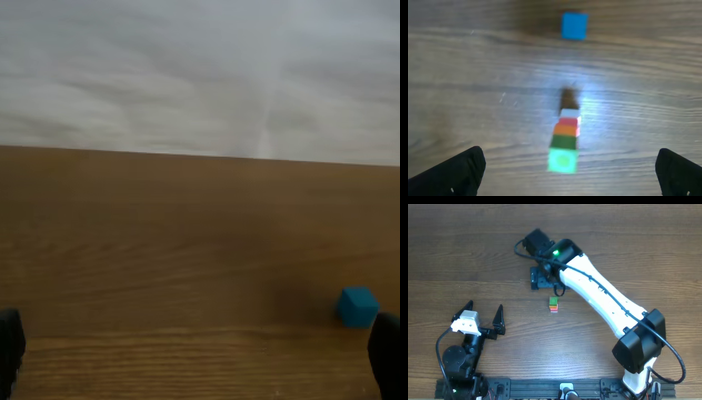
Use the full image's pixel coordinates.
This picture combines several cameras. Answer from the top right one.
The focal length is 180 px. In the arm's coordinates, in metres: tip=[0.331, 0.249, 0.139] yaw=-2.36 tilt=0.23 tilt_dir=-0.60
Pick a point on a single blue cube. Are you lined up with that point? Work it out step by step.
Single blue cube: at (574, 24)
Spot straight below the gripper: (575, 92)
Gap right in the image ≈ -0.004 m
Gap up in the image ≈ 0.084 m
Image right, in the arm's axes = (cos(yaw), sin(yaw)) = (cos(-2.36), sin(-2.36)) = (-0.710, -0.704)
Image up, in the arm's axes = (-sin(yaw), cos(yaw)) = (0.704, -0.710)
Move = gap right · image right + gap up · image up = -0.004 · (-0.710, -0.704) + 0.084 · (0.704, -0.710) = (0.062, -0.057) m
Goal = tip + move = (0.331, 0.249) + (0.062, -0.057) = (0.393, 0.192) m
Distance to move = √(0.062² + (-0.057)²) = 0.084 m
Lined up (within 0.02 m)? 0.084 ≥ 0.02, so no
